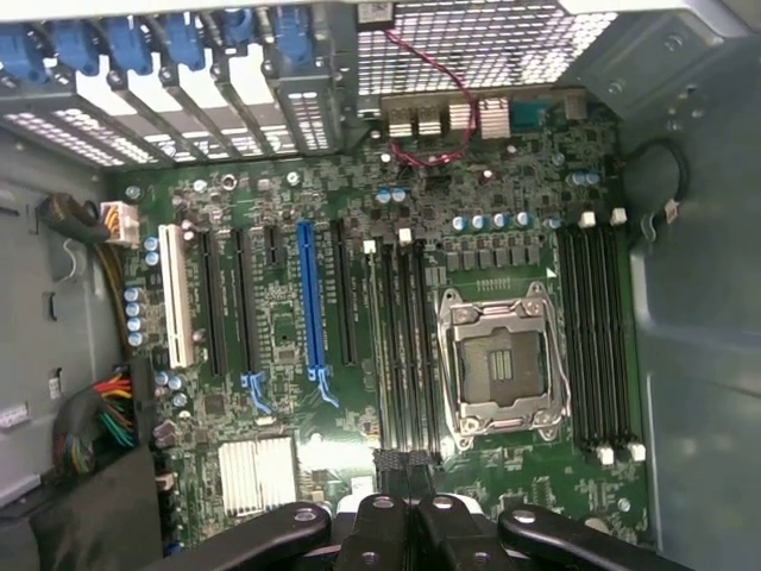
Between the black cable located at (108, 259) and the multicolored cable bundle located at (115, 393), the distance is 8 cm.
